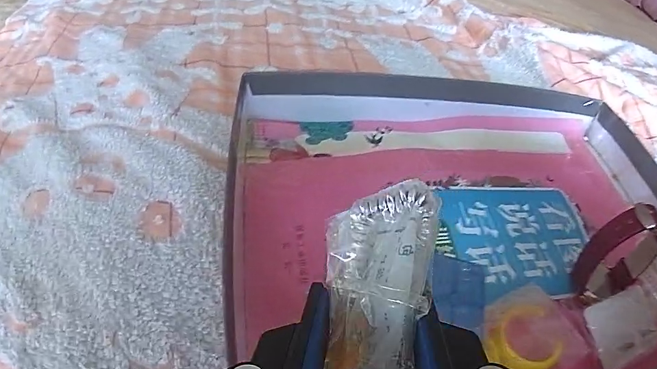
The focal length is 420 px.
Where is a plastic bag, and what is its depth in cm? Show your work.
Location: (380, 245)
Opposite edges: (330, 295), (428, 306)
Apparent size = sqrt((428 - 330)^2 + (306 - 295)^2) = 99 px
Physical size: about 2.6 cm
Depth = focal length * physical size / apparent size = 420 * 2.6 / 99 = 11.0 cm
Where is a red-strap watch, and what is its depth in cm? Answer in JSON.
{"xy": [631, 264], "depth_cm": 21.7}
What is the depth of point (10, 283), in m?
0.16
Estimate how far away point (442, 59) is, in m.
0.40
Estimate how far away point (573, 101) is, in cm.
32.4
